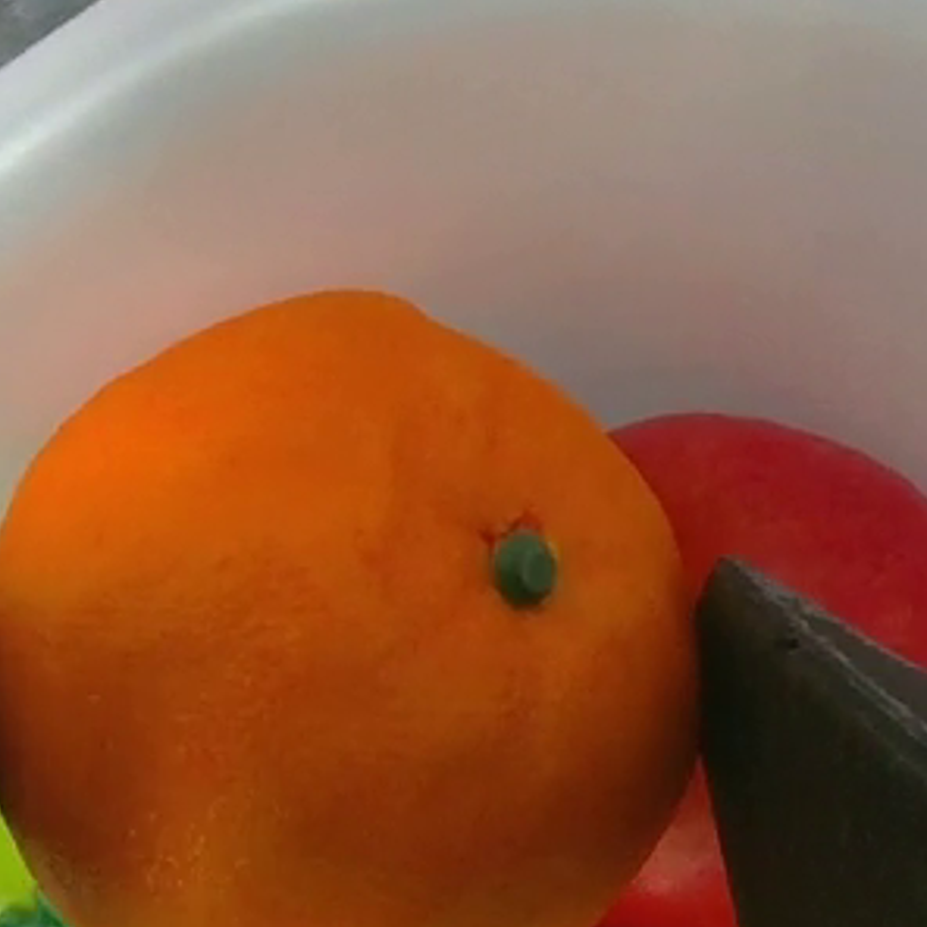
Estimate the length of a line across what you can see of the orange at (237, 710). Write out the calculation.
Real span ≈ 6.8 cm
Endpoints: (7, 819), (662, 512)
Span in the image = √((662 - 7)² + (819 - 512)²) = 723 px
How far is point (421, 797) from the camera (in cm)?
11.2
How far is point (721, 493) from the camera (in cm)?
16.1
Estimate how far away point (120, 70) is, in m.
0.11
